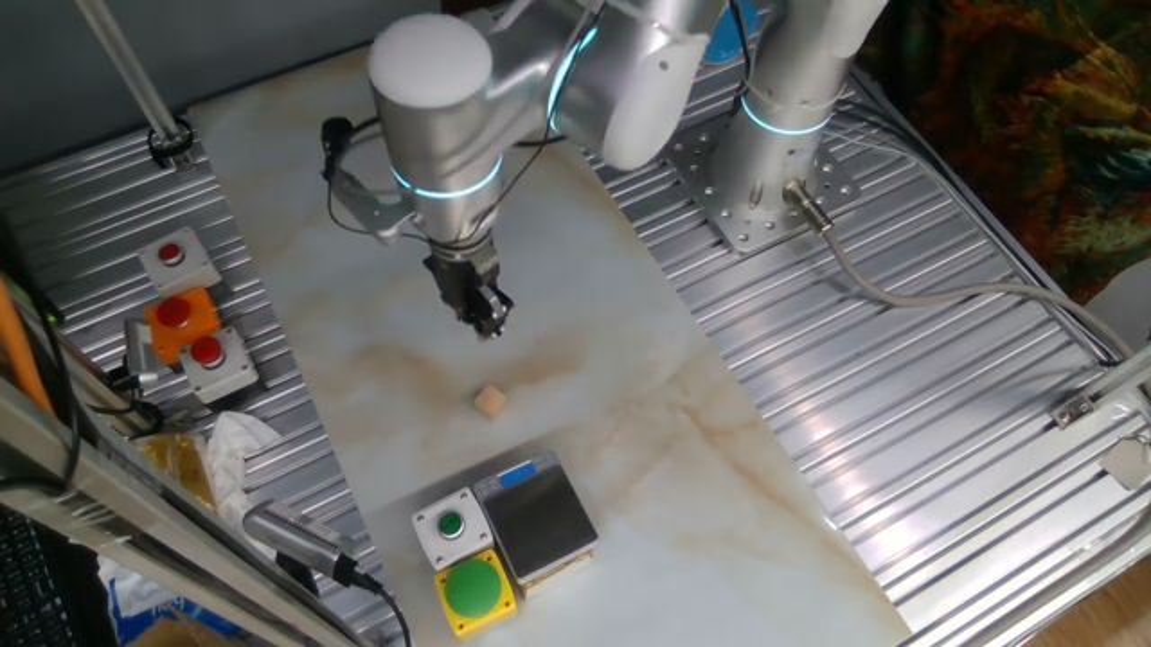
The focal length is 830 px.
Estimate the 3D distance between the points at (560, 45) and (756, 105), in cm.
47.5
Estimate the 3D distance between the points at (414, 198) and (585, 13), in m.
0.22
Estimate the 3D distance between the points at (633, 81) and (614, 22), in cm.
4.9
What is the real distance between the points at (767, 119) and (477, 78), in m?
0.56
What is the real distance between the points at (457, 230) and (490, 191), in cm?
5.1
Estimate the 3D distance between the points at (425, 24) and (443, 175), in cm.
13.4
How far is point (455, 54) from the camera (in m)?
0.60
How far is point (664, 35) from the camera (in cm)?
63.9
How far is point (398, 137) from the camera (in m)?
0.67
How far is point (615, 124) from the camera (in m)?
0.67
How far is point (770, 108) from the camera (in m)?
1.06
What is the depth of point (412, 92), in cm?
61.4
